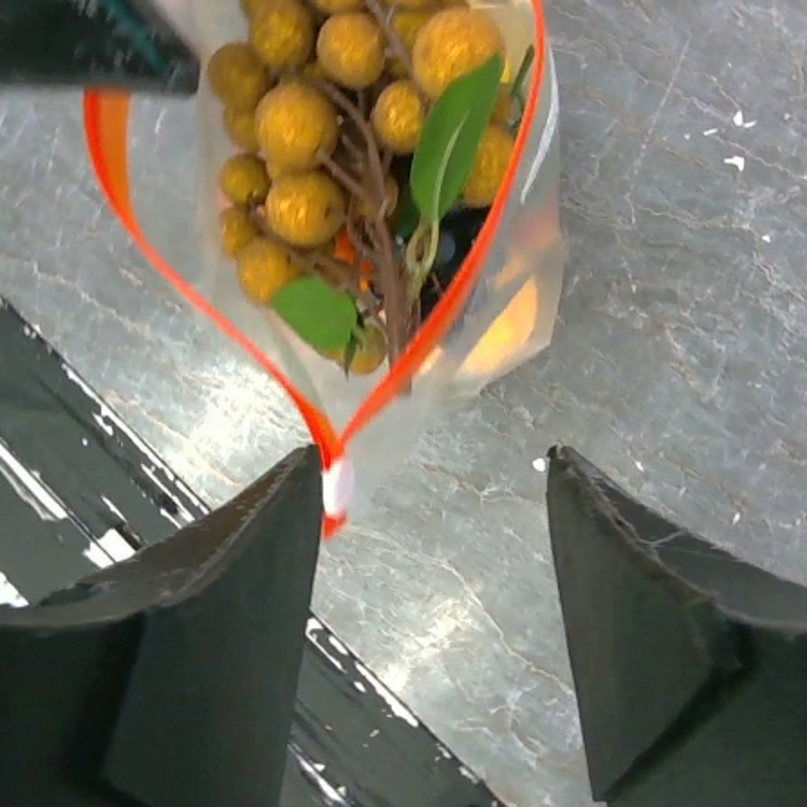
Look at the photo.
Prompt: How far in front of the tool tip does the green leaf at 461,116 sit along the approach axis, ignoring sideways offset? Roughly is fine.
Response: About 10 cm

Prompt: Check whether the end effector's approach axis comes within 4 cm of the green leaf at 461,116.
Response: Yes

